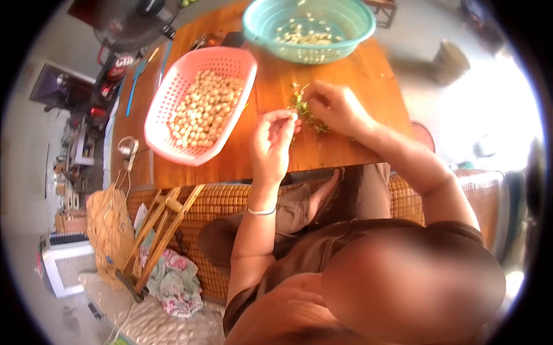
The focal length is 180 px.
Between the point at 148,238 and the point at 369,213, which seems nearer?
the point at 369,213

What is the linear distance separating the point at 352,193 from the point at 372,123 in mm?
284

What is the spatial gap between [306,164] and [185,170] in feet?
0.949

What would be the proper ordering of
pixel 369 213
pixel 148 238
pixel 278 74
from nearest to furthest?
pixel 278 74
pixel 369 213
pixel 148 238

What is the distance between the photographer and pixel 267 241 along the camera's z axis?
38.6cm

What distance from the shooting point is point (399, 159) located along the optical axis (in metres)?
0.250

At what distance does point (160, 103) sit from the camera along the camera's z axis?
36.6 centimetres

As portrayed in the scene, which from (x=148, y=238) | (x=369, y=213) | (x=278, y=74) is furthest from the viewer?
(x=148, y=238)

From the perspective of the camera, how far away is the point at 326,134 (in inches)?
12.97

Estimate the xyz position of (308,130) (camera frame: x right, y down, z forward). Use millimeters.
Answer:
(76, -94, 336)

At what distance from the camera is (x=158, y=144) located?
0.353m

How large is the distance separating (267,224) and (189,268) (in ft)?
1.809

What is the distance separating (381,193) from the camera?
44.9 cm

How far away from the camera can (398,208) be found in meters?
0.489

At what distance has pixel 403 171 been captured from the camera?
25.5cm

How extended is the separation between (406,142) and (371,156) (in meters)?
0.079

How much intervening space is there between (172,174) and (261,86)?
0.315 meters

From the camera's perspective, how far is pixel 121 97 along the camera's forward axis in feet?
3.151

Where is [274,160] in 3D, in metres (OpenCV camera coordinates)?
(0.007, -0.029, 0.277)

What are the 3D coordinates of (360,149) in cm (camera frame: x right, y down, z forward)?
(17.8, -5.6, 31.2)

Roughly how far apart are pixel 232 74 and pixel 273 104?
0.130 metres
